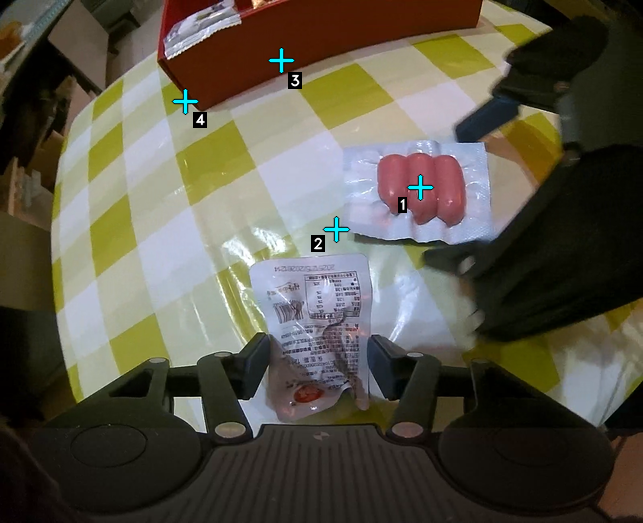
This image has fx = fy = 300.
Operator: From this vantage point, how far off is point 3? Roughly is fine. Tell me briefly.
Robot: Point 3 lies at roughly 0.19 metres from the camera.
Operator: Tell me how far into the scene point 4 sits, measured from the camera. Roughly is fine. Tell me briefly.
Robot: Point 4 lies at roughly 0.22 metres from the camera.
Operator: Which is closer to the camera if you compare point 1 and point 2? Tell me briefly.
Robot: Of point 1 and point 2, the lower depth value goes to point 1.
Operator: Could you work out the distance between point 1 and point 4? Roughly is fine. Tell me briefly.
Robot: The estimated distance from point 4 to point 1 is 0.22 metres.
